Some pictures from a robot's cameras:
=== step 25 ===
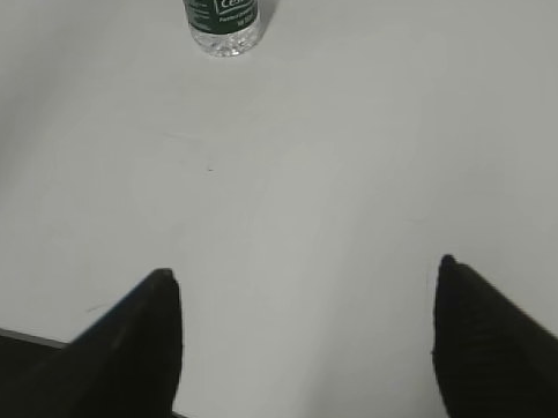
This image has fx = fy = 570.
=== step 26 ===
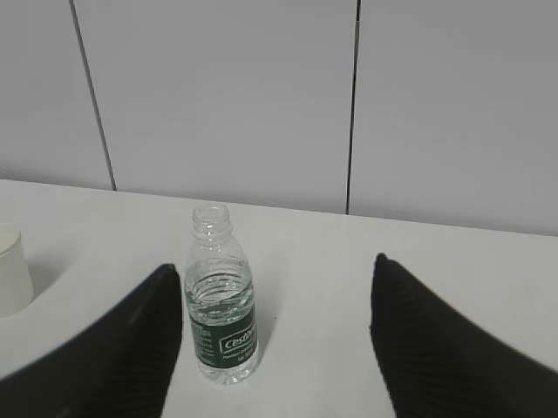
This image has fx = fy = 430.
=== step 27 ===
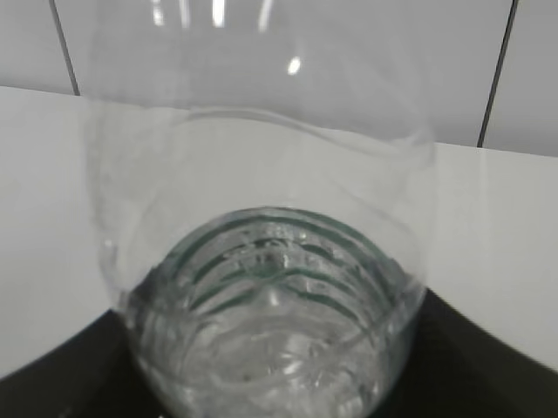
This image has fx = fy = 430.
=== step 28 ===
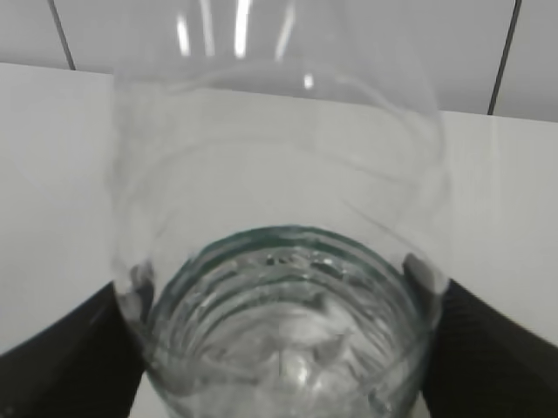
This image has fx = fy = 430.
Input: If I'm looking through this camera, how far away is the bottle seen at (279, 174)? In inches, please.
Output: approx. 11.3 inches
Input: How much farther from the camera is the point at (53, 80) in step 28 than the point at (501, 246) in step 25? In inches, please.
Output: 2.2 inches
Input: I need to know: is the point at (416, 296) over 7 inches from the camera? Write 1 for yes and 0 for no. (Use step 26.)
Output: 0
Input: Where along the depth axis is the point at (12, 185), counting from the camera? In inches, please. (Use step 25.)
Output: approx. 16.3 inches
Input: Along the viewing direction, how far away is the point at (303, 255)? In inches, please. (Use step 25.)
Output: approx. 14.5 inches
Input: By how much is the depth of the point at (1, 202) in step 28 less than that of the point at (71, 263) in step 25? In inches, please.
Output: 4.4 inches
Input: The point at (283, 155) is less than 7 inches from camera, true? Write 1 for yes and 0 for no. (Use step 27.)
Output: 0
